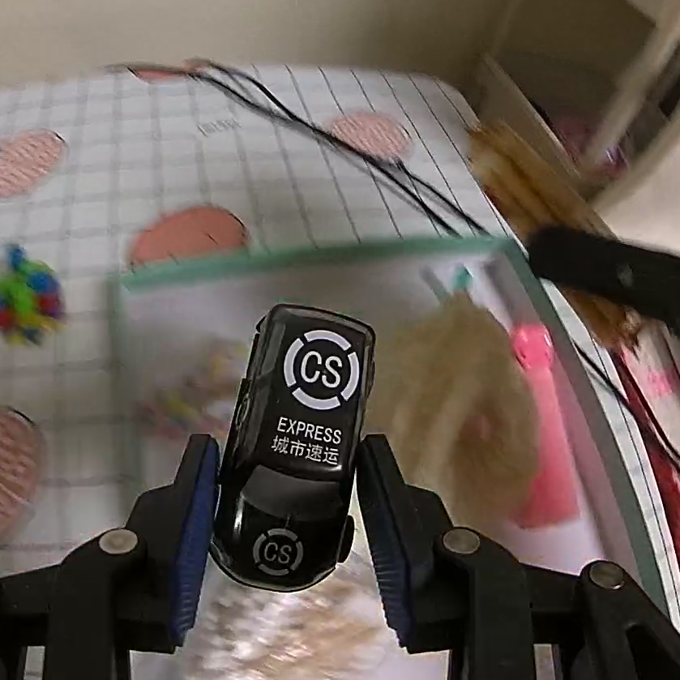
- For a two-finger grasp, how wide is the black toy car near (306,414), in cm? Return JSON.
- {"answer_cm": 2.8}
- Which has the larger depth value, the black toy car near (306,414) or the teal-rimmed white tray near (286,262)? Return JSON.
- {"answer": "teal-rimmed white tray"}
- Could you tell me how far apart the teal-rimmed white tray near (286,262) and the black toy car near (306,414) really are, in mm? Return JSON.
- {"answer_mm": 157}
